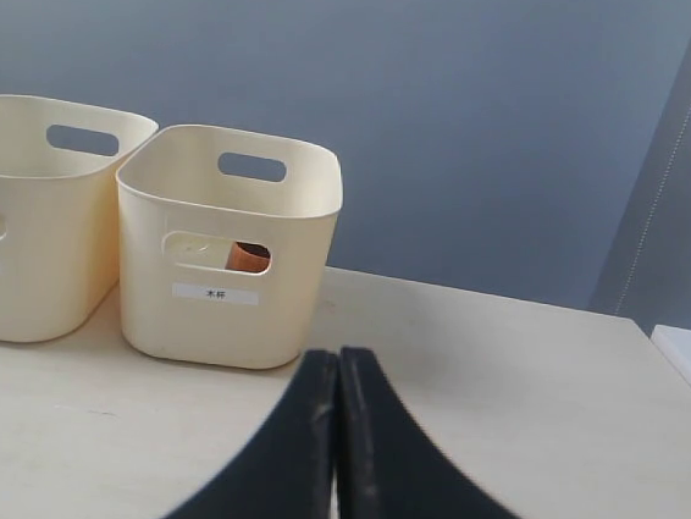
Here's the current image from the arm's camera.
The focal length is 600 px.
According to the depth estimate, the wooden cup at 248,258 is 20.0 inches from the camera.
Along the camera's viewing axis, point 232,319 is 18.5 inches out.
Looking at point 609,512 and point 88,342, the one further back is point 88,342.
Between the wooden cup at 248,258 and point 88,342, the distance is 5.6 inches.
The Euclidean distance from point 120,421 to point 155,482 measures 2.4 inches.
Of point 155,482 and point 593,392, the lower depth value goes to point 155,482.
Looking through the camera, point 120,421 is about 16.5 inches away.
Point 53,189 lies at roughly 16.5 inches from the camera.
